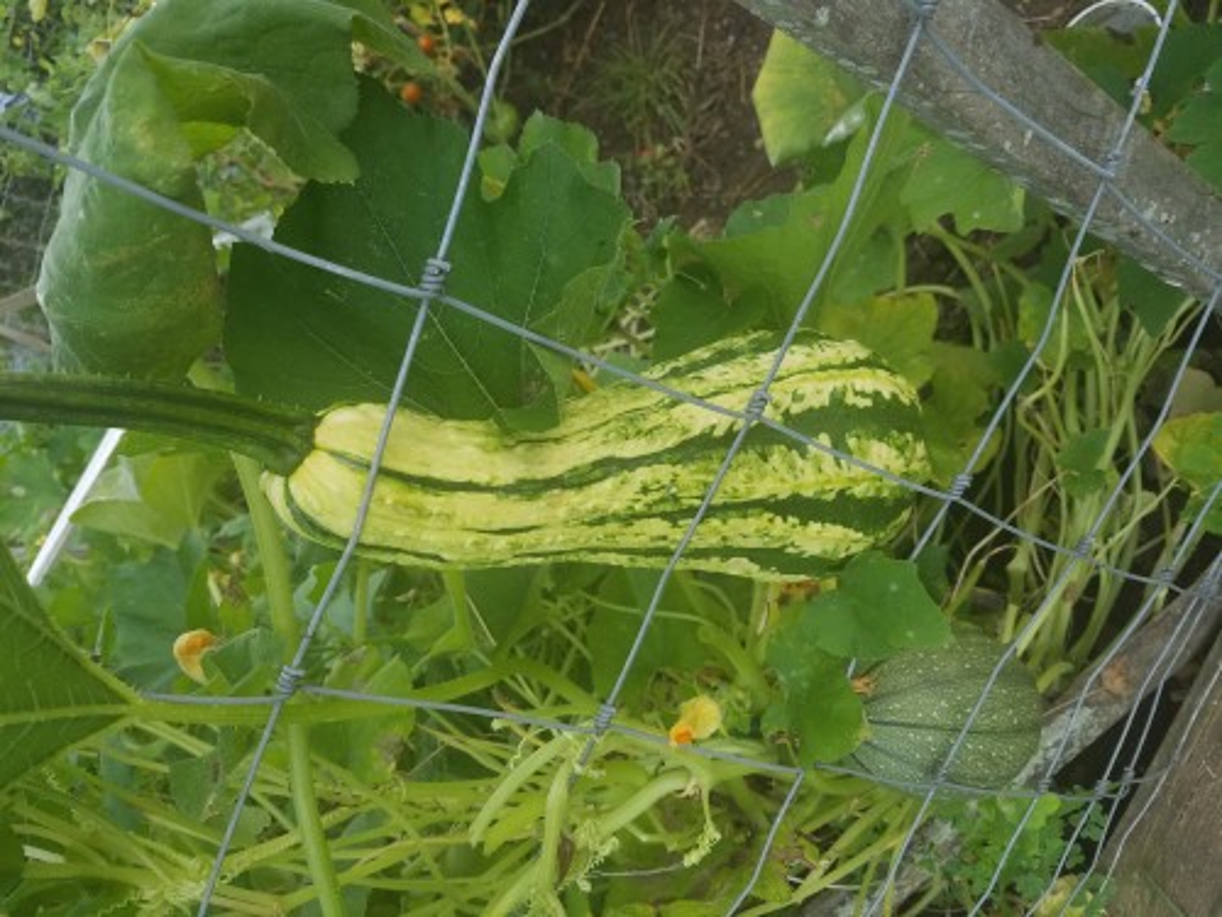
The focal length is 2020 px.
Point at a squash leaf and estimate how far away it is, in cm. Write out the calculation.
Position in the image: (397, 243)
Edges: (226, 336), (626, 218)
Apparent span = sqrt((626 - 226)**2 + (336 - 218)**2) = 417 px
Real span ~ 18.5 cm
Depth = focal length * real span / apparent span = 2020 * 18.5 / 417 = 89.6 cm
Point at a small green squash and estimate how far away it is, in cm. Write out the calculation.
Position in the image: (942, 715)
Edges: (868, 727), (1042, 703)
Apparent span = sqrt((1042 - 868)**2 + (727 - 703)**2) = 176 px
Real span ~ 9.0 cm
Depth = focal length * real span / apparent span = 2020 * 9.0 / 176 = 103.3 cm
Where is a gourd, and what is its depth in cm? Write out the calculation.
Position in the image: (636, 470)
Edges: (274, 504), (920, 446)
Apparent span = sqrt((920 - 274)**2 + (504 - 446)**2) = 649 px
Real span ~ 28.6 cm
Depth = focal length * real span / apparent span = 2020 * 28.6 / 649 = 89.0 cm
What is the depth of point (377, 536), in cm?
84.1
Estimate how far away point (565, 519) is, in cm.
88.1
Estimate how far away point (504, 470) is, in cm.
86.9
